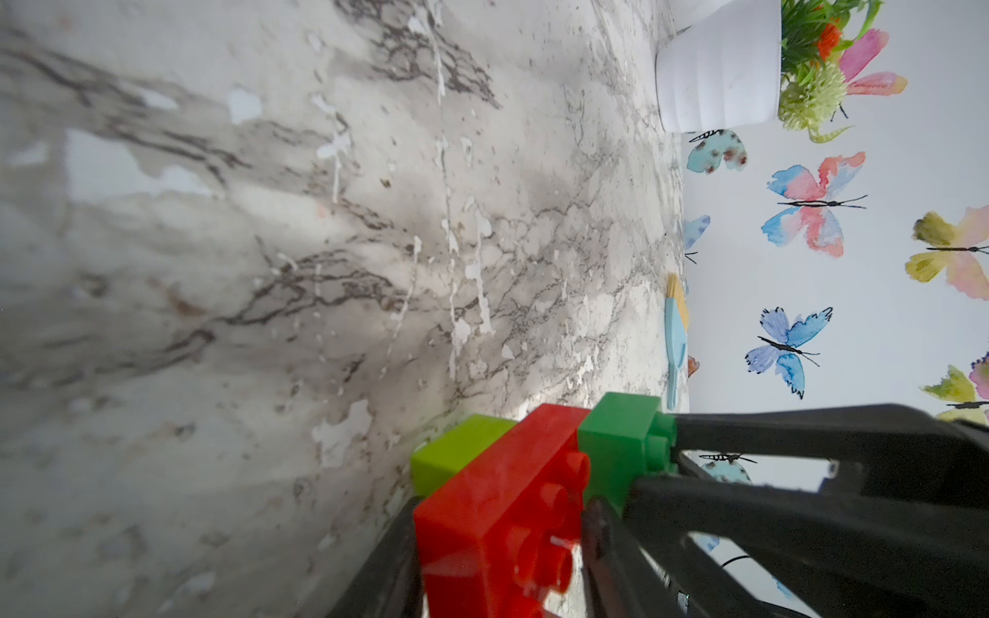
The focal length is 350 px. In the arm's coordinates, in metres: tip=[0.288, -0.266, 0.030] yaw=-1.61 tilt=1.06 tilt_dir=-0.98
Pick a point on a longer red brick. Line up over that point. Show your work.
Longer red brick: pixel (502, 497)
Spot straight below the gripper: (446, 493)
Error right in the picture ≈ -0.020 m, after correcting for the viewing angle (in raw pixels, the point is right of the landing spot)
Error up in the picture ≈ 0.013 m
Picture right, in the arm's axes = (cos(yaw), sin(yaw)) = (cos(-1.61), sin(-1.61)) = (-0.039, -0.999)
Picture up, in the arm's axes = (-sin(yaw), cos(yaw)) = (0.999, -0.039)
Move = error right × picture right + error up × picture up = -0.020 × (-0.039, -0.999) + 0.013 × (0.999, -0.039) = (0.014, 0.019) m
New position = tip + move = (0.288, -0.266) + (0.014, 0.019) = (0.302, -0.247) m
Length of the move = √(0.014² + 0.019²) = 0.024 m
Lined up before the move (within 0.02 m)? 0.024 ≥ 0.02, so no
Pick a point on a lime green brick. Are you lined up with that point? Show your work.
Lime green brick: pixel (455, 455)
Spot straight below the gripper: (446, 493)
Error right in the picture ≈ -0.013 m, after correcting for the viewing angle (in raw pixels, the point is right of the landing spot)
Error up in the picture ≈ 0.017 m
Picture right, in the arm's axes = (cos(yaw), sin(yaw)) = (cos(-1.61), sin(-1.61)) = (-0.039, -0.999)
Picture up, in the arm's axes = (-sin(yaw), cos(yaw)) = (0.999, -0.039)
Move = error right × picture right + error up × picture up = -0.013 × (-0.039, -0.999) + 0.017 × (0.999, -0.039) = (0.017, 0.012) m
New position = tip + move = (0.288, -0.266) + (0.017, 0.012) = (0.305, -0.254) m
Length of the move = √(0.017² + 0.012²) = 0.021 m
Lined up (within 0.02 m)? 0.021 ≥ 0.02, so no
